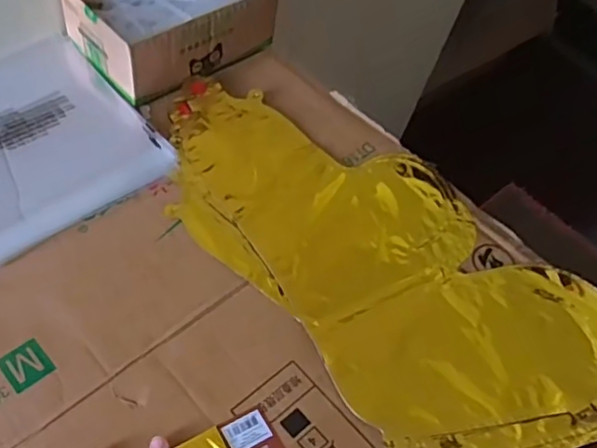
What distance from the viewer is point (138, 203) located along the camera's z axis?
52.7cm

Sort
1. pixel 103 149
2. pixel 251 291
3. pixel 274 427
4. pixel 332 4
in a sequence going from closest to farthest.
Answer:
pixel 274 427 → pixel 251 291 → pixel 103 149 → pixel 332 4

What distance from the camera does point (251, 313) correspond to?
47.7 cm

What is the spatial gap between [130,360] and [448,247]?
300 mm

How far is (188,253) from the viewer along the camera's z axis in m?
0.501

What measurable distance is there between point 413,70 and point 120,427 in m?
1.276

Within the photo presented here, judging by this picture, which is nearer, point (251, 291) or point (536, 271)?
point (251, 291)

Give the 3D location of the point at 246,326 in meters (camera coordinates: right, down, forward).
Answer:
(-0.044, 0.084, 0.470)

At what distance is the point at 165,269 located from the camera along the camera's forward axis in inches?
19.19

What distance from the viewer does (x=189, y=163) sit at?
563mm

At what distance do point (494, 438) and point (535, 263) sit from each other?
17.5 centimetres

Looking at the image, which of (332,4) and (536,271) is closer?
(536,271)

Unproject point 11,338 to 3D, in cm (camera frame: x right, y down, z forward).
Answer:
(-22.2, 8.8, 42.6)

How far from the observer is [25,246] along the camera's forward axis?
48.0 cm

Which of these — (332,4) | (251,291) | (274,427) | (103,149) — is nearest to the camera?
(274,427)

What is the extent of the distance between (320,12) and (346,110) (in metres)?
0.979

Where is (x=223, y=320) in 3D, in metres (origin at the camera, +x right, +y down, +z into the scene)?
(-0.062, 0.079, 0.470)

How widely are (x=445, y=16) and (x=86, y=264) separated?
3.756ft

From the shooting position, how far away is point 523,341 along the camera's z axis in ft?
1.665

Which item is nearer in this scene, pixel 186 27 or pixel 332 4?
pixel 186 27

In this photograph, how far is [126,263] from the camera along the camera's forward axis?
1.593 feet

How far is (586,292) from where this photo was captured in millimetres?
554

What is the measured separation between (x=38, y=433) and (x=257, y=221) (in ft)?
0.828
